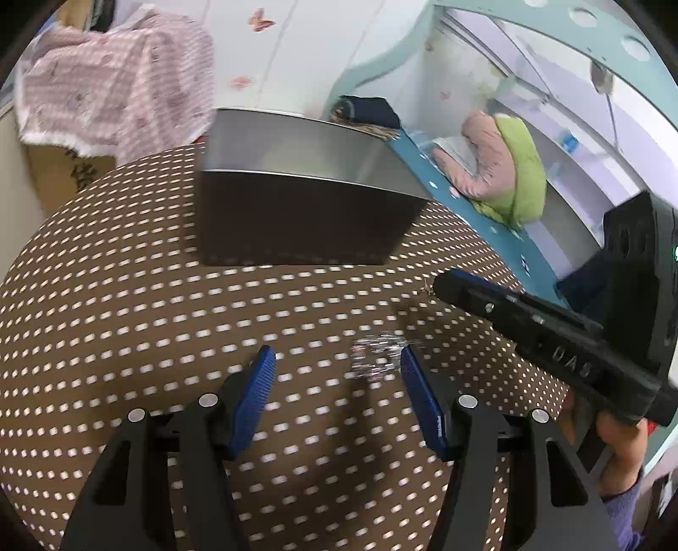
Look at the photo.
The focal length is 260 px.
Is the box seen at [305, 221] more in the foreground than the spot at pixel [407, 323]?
Yes.
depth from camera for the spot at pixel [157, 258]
I'd say 13.8 cm.
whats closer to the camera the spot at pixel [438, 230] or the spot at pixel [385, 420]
Pretty sure it's the spot at pixel [385, 420].
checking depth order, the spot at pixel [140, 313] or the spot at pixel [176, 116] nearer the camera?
That's the spot at pixel [140, 313].
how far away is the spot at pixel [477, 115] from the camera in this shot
Roughly 113.8 cm from the viewpoint.
